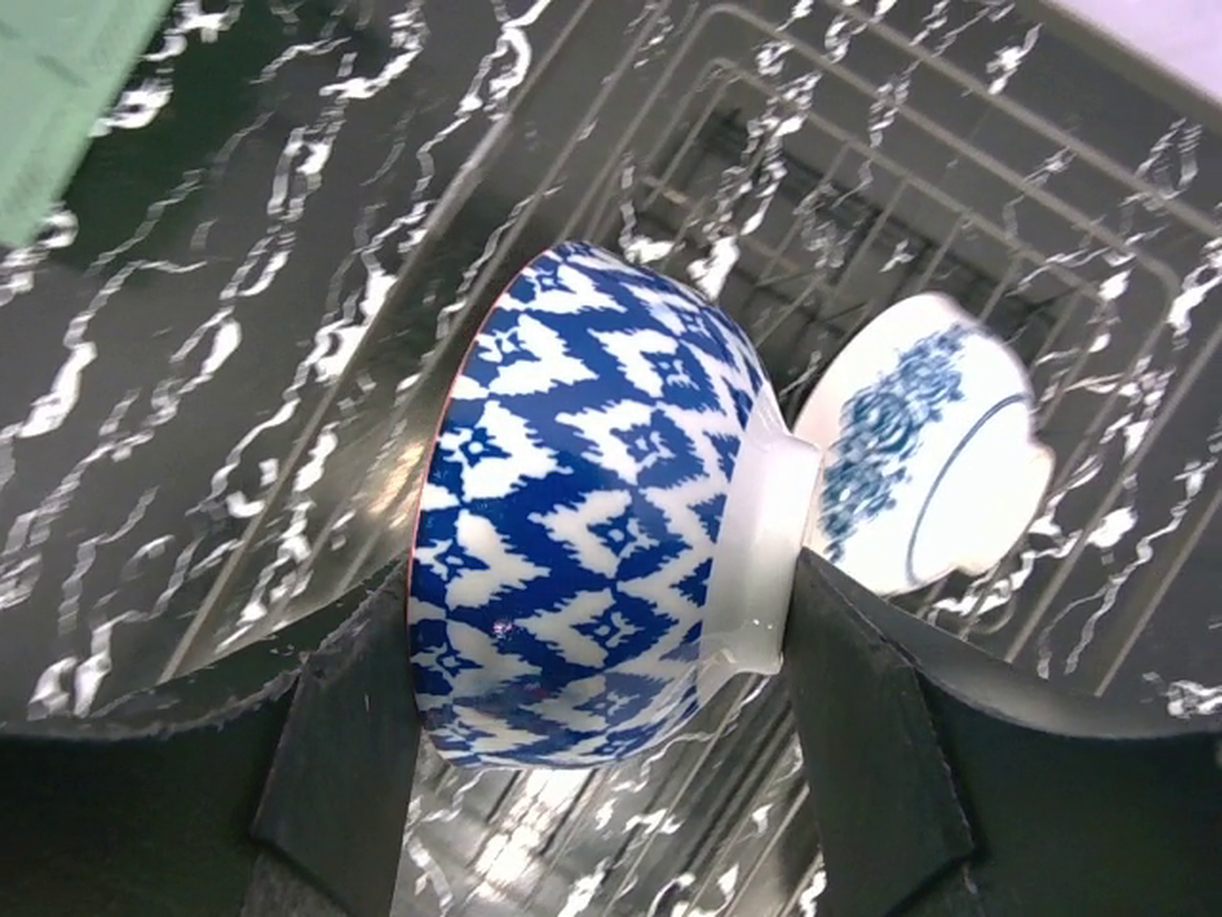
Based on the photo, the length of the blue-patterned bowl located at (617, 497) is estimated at 3.8 inches.
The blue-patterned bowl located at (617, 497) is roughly 2.5 inches across.
